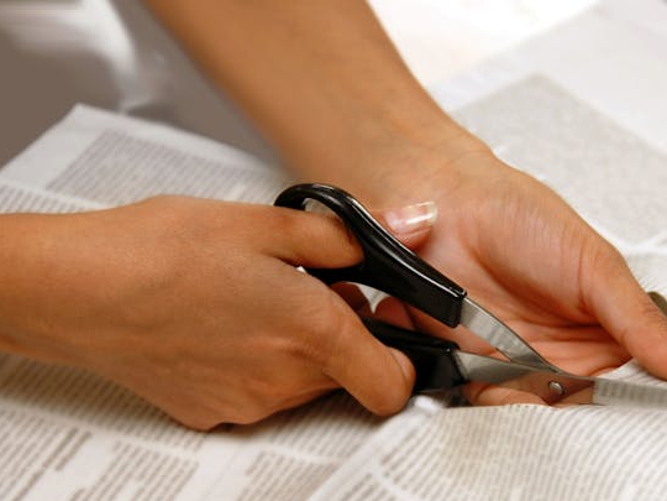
the scissors distance from lens:
56 centimetres.
estimated 3D distance, the scissors at pixel (486, 325) to the black scissor handle at pixel (381, 256):
4 centimetres.
